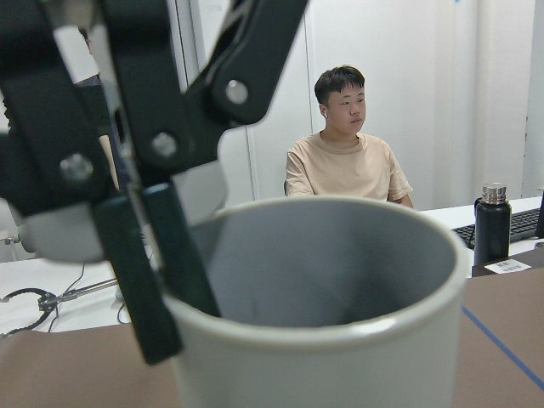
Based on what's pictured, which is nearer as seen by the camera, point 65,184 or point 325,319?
point 65,184

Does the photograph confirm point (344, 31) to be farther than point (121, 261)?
Yes

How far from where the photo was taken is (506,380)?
0.486 metres

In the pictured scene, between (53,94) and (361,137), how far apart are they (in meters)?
1.509

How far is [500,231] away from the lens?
87.1 cm

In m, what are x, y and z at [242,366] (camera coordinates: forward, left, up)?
(0.078, 0.006, -0.033)

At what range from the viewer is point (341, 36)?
95.20 inches

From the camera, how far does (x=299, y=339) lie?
69mm

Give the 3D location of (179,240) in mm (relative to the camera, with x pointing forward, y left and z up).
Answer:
(88, 21, -9)

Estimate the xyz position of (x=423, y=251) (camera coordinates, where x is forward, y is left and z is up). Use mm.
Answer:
(120, -46, -15)

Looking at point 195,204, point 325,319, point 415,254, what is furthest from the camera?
point 325,319

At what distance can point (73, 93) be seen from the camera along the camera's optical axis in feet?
0.226

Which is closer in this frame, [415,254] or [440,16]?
[415,254]

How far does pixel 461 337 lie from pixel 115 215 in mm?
614

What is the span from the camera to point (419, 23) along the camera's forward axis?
2.436 meters

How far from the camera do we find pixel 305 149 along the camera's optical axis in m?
1.546

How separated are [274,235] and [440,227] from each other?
0.191 ft

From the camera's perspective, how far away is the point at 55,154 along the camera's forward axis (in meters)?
0.069

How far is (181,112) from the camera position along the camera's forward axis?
79mm

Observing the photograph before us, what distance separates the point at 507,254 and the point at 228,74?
0.985 meters

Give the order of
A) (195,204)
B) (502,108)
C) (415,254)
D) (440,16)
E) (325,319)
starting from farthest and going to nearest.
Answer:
(440,16) > (502,108) > (325,319) > (415,254) > (195,204)

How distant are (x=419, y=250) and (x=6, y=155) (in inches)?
4.32

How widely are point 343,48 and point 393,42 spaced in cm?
31.6
